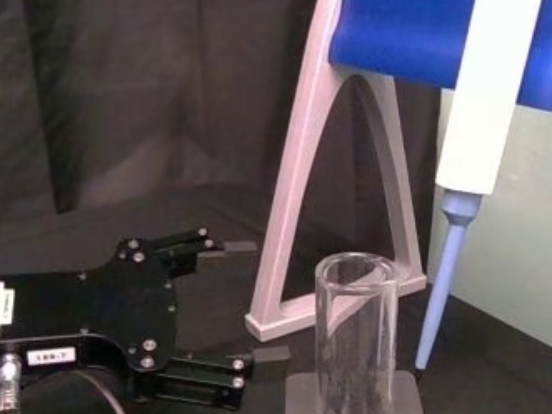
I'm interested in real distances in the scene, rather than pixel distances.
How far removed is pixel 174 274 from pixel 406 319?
23.0cm

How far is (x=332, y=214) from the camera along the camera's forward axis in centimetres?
92.1

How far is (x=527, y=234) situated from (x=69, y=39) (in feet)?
1.971

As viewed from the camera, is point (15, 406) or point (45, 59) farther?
point (45, 59)

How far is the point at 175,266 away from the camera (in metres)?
0.371

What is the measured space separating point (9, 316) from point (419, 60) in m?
0.256

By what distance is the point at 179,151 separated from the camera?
31.71 inches

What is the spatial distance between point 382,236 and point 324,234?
0.830ft

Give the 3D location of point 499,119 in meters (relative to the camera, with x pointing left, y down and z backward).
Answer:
(-0.105, -0.041, -0.304)

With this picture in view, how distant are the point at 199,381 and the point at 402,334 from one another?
0.236 m

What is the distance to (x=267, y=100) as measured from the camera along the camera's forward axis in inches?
32.08

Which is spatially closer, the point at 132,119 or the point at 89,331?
the point at 89,331

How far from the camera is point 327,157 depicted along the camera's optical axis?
876mm

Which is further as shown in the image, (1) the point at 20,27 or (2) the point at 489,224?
(2) the point at 489,224

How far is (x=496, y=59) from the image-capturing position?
29.6 cm

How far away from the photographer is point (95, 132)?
74.4 centimetres

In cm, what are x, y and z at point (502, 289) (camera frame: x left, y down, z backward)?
(-31.3, 11.4, -89.8)

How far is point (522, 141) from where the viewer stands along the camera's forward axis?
0.804m

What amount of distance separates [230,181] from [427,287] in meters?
0.338

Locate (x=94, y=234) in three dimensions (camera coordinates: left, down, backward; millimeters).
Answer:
(187, 28, -688)

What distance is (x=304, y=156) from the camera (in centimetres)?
47.1

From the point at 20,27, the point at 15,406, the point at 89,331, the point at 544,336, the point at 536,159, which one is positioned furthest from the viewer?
the point at 544,336

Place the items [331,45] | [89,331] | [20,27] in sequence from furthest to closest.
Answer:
[20,27]
[331,45]
[89,331]
